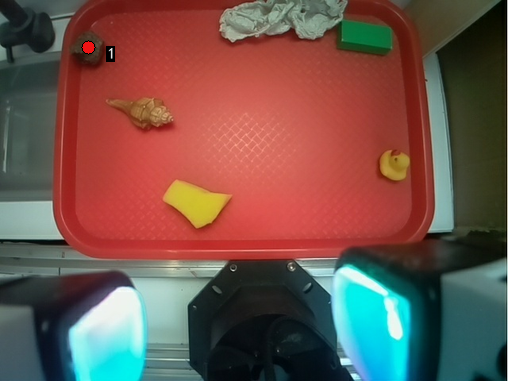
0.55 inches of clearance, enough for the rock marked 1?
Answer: No
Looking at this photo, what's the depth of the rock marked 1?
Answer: 10.6 inches
